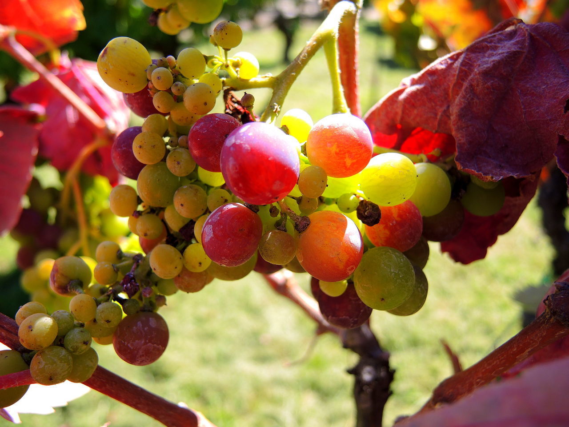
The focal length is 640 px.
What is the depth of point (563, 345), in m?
0.16
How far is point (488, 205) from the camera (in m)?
0.16
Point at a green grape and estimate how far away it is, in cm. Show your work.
Pixel: (384, 278)
Endpoints: (381, 309), (386, 246)
Size in the image = √((386 − 381)² + (309 − 246)²) = 63 px
Physical size ≈ 1.4 cm
Depth = focal length × physical size / size in the image = 640 × 1.4 / 63 = 14.2 cm
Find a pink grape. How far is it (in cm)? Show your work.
Pixel: (259, 163)
Endpoints: (240, 126), (278, 199)
Size in the image = √((278 − 240)² + (199 − 126)²) = 82 px
Physical size ≈ 1.6 cm
Depth = focal length × physical size / size in the image = 640 × 1.6 / 82 = 12.5 cm
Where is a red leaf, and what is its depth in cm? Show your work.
Pixel: (71, 123)
Endpoints: (62, 61), (95, 174)
Size in the image = √((95 − 62)² + (174 − 61)²) = 118 px
Physical size ≈ 5.0 cm
Depth = focal length × physical size / size in the image = 640 × 5.0 / 118 = 27.1 cm
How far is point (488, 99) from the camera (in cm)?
15.5
